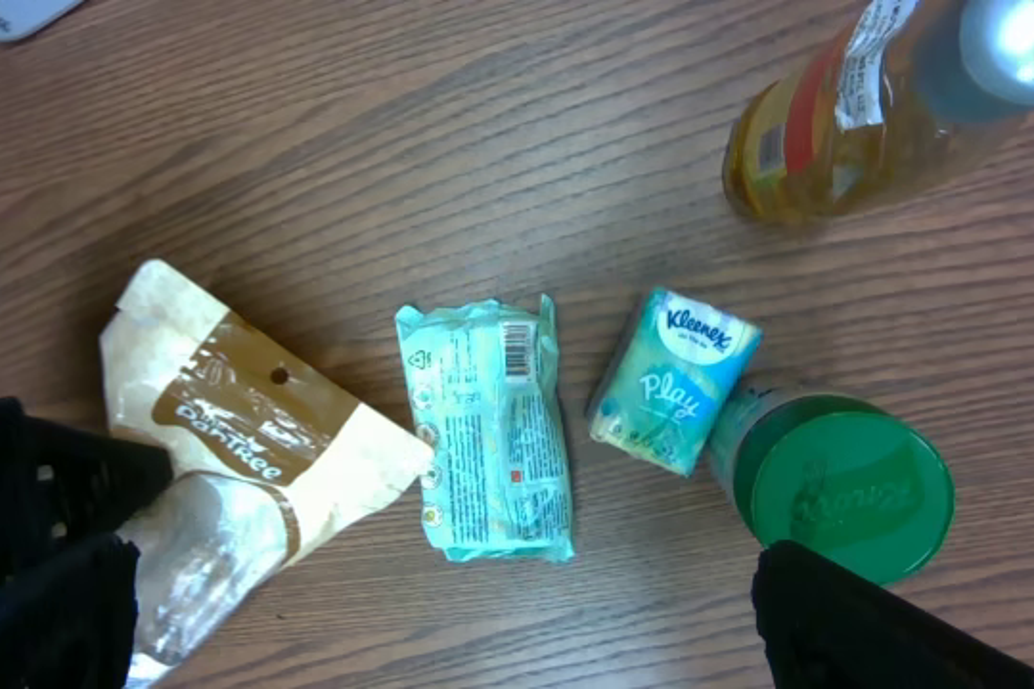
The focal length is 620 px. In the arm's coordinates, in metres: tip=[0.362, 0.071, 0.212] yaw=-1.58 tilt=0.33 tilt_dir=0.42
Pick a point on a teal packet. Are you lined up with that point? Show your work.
Teal packet: pixel (479, 347)
Where the gripper would land: (521, 364)
Offset right in the image ≈ -0.020 m
Offset up in the image ≈ 0.007 m
Image right, in the arm's axes = (cos(yaw), sin(yaw)) = (cos(-1.58), sin(-1.58)) = (-0.009, -1.000)
Image up, in the arm's axes = (-sin(yaw), cos(yaw)) = (1.000, -0.009)
Move = offset right × image right + offset up × image up = -0.020 × (-0.009, -1.000) + 0.007 × (1.000, -0.009) = (0.007, 0.020) m
Target = tip + move = (0.362, 0.071) + (0.007, 0.020) = (0.369, 0.091) m
Distance to move = √(0.007² + 0.020²) = 0.021 m
Lined up (within 0.02 m)? 0.021 ≥ 0.02, so no
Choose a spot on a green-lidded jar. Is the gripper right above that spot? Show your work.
Green-lidded jar: pixel (833, 477)
Where the gripper would land: (521, 364)
Offset right in the image ≈ 0.112 m
Offset up in the image ≈ -0.026 m
Image right, in the arm's axes = (cos(yaw), sin(yaw)) = (cos(-1.58), sin(-1.58)) = (-0.009, -1.000)
Image up, in the arm's axes = (-sin(yaw), cos(yaw)) = (1.000, -0.009)
Move = offset right × image right + offset up × image up = 0.112 × (-0.009, -1.000) + (-0.026) × (1.000, -0.009) = (-0.027, -0.112) m
Target = tip + move = (0.362, 0.071) + (-0.027, -0.112) = (0.335, -0.041) m
Distance to move = √((-0.027)² + (-0.112)²) = 0.115 m
Lined up (within 0.02 m)? 0.115 ≥ 0.02, so no
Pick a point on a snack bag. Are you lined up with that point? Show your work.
Snack bag: pixel (293, 460)
Where the gripper would land: (521, 364)
Offset right in the image ≈ -0.105 m
Offset up in the image ≈ -0.047 m
Image right, in the arm's axes = (cos(yaw), sin(yaw)) = (cos(-1.58), sin(-1.58)) = (-0.009, -1.000)
Image up, in the arm's axes = (-sin(yaw), cos(yaw)) = (1.000, -0.009)
Move = offset right × image right + offset up × image up = -0.105 × (-0.009, -1.000) + (-0.047) × (1.000, -0.009) = (-0.046, 0.105) m
Target = tip + move = (0.362, 0.071) + (-0.046, 0.105) = (0.316, 0.176) m
Distance to move = √((-0.046)² + 0.105²) = 0.115 m
Lined up (within 0.02 m)? 0.115 ≥ 0.02, so no
